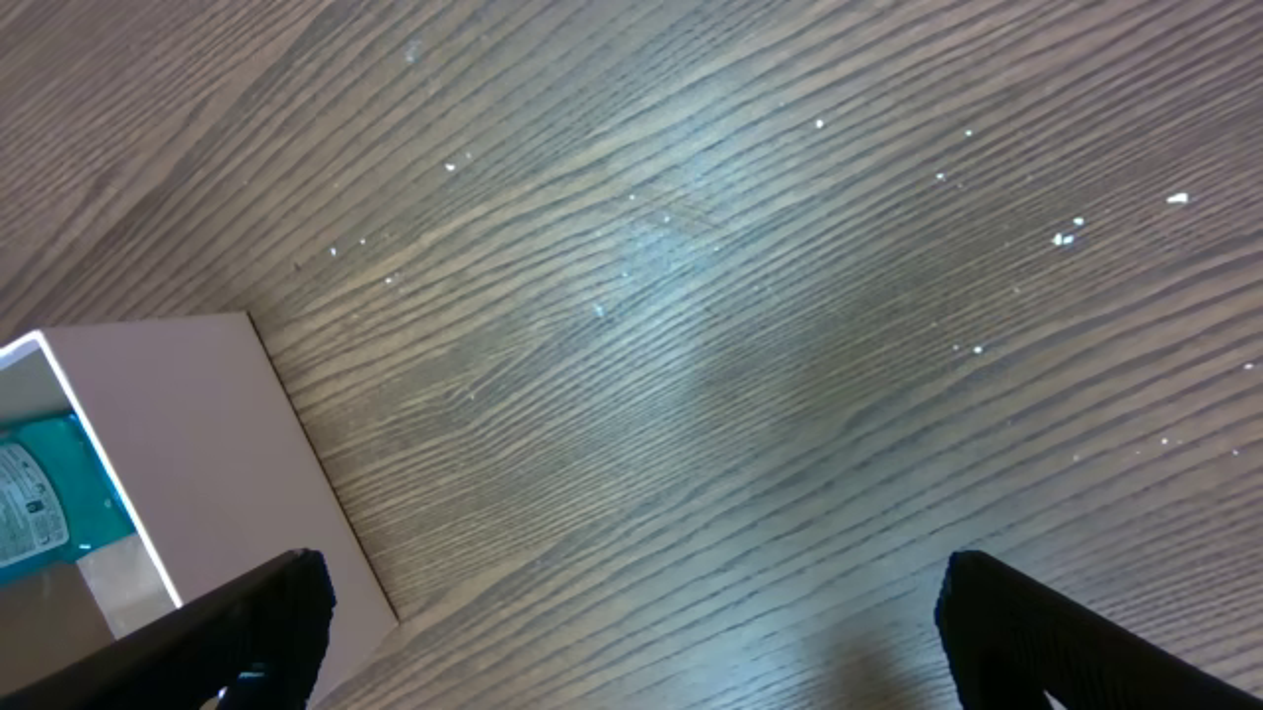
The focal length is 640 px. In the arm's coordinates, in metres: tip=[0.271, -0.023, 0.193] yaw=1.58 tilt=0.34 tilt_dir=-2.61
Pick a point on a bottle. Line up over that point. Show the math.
Bottle: pixel (64, 513)
Going straight down, the gripper lands at: (704, 369)
Error right in the image ≈ -0.323 m
Error up in the image ≈ -0.082 m
Image right, in the arm's axes = (cos(yaw), sin(yaw)) = (cos(1.58), sin(1.58)) = (-0.009, 1.000)
Image up, in the arm's axes = (-sin(yaw), cos(yaw)) = (-1.000, -0.009)
Move = error right * image right + error up * image up = -0.323 * (-0.009, 1.000) + (-0.082) * (-1.000, -0.009) = (0.085, -0.322) m
Target = tip + move = (0.271, -0.023) + (0.085, -0.322) = (0.356, -0.345) m
Length of the move = sqrt(0.085^2 + (-0.322)^2) = 0.333 m
Already lined up (within 0.02 m)? 0.333 >= 0.02, so no
